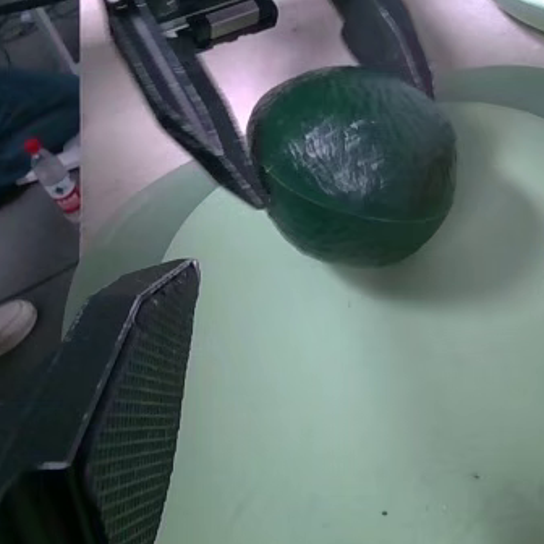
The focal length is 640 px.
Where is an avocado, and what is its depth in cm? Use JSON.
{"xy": [357, 161], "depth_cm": 16.5}
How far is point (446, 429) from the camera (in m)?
0.16
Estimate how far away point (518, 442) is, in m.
0.15
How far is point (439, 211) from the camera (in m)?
0.17
